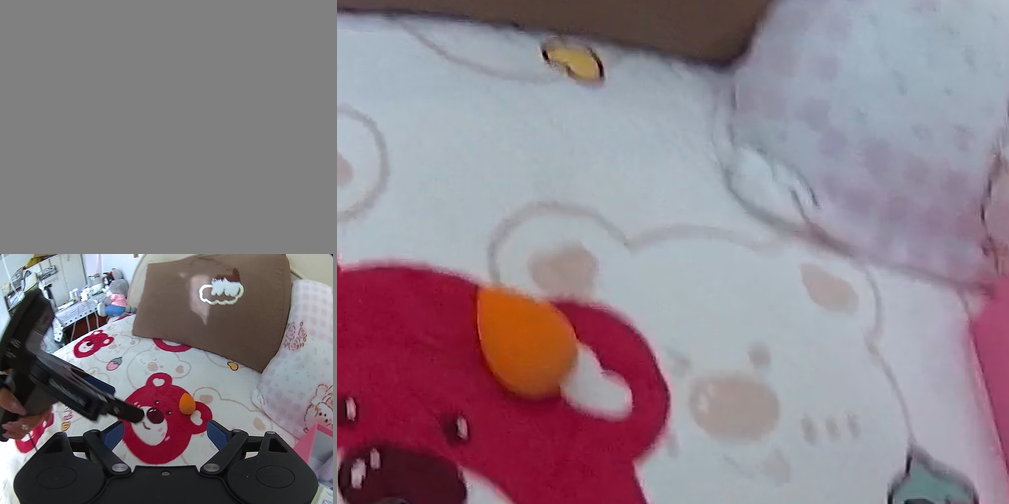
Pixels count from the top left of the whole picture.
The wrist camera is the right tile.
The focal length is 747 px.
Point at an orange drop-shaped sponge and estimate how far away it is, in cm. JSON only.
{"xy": [523, 342], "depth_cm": 30.9}
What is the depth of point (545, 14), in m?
0.415
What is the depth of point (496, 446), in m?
0.312
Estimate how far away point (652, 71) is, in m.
0.449
